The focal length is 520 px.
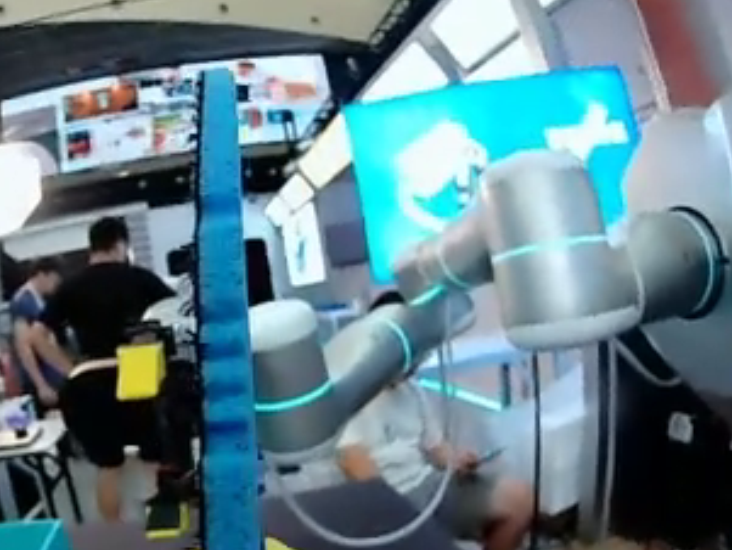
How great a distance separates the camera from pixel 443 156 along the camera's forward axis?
5.685 ft

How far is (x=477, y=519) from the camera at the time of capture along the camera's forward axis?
1381mm

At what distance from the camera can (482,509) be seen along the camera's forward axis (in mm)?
1390

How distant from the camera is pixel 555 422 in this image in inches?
77.64

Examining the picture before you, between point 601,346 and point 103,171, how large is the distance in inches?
249.12

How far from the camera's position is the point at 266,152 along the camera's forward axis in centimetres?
712.9

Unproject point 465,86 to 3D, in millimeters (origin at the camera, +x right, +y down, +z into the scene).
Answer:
(372, -657, 1706)

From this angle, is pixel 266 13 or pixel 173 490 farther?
pixel 266 13

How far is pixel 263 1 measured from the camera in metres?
5.404

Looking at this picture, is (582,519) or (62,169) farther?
(62,169)

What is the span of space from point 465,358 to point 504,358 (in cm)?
26.9

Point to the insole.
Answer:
(229, 361)

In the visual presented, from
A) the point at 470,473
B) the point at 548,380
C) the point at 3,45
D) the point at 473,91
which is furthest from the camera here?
the point at 3,45

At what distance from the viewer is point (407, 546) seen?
31.46 inches

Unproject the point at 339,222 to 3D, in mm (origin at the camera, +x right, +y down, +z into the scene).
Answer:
(-353, -717, 7067)

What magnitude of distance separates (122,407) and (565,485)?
6.826 feet

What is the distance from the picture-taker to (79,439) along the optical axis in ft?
1.089

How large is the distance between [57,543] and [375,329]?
581 mm
